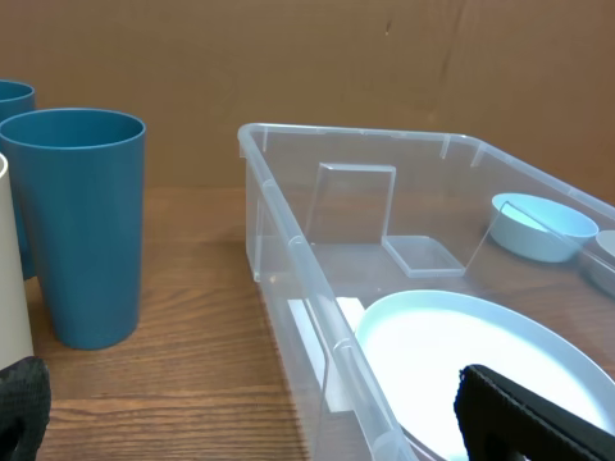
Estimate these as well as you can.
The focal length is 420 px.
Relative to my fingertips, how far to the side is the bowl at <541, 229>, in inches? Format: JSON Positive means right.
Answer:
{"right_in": 10.0}
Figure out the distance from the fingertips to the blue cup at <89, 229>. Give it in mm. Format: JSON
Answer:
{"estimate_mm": 205}
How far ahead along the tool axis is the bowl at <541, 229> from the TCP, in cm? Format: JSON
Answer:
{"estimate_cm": 26.4}
